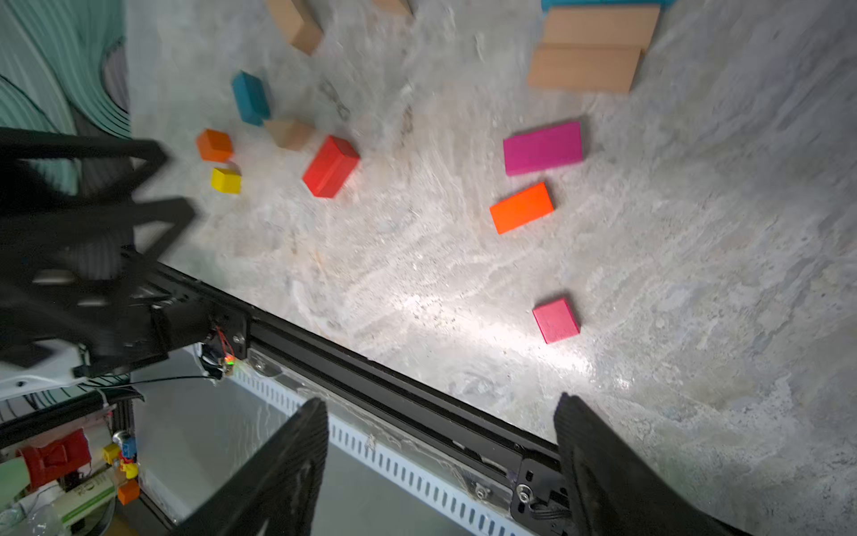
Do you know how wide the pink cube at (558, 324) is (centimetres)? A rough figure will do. Approximately 3 cm.
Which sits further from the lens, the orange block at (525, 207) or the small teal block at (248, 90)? The small teal block, I'd say.
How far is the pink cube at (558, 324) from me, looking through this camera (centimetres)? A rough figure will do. Roughly 26 cm from the viewpoint.
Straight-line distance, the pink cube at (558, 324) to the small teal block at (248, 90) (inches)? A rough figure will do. Approximately 17 in.
